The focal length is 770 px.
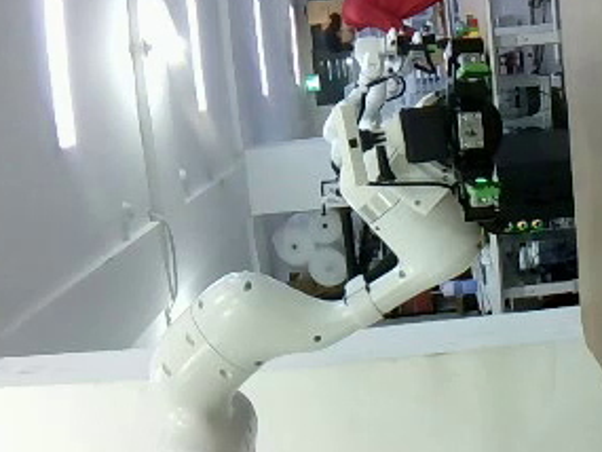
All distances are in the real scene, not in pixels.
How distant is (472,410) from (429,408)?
0.113m

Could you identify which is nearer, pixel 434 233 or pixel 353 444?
pixel 434 233

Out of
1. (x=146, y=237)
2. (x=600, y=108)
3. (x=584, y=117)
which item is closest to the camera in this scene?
(x=600, y=108)

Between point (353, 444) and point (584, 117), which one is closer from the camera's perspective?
point (584, 117)

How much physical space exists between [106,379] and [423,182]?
5.089 ft

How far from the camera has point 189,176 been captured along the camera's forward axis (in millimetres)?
4967

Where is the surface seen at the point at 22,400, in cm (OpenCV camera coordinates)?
(-81.8, 48.7, 206.0)

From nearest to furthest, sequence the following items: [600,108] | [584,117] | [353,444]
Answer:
[600,108], [584,117], [353,444]

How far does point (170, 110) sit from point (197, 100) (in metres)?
0.578

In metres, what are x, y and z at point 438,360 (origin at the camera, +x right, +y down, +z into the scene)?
(0.351, 0.349, 1.919)

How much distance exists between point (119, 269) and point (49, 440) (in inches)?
67.63

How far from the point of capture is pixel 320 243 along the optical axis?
6516mm

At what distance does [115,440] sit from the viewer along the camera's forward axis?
80.27 inches

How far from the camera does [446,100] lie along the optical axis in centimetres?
63.6

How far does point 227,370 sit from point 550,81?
130.35 inches

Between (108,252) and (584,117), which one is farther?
(108,252)

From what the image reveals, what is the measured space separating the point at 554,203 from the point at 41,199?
2.021 metres

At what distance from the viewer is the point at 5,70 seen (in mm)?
2742

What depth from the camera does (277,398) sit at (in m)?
1.993

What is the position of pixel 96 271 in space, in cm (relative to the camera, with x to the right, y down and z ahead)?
(-96.3, 20.4, 346.1)

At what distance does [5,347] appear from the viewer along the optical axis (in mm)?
2615

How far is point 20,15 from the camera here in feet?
9.392

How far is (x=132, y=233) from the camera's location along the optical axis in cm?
396.1
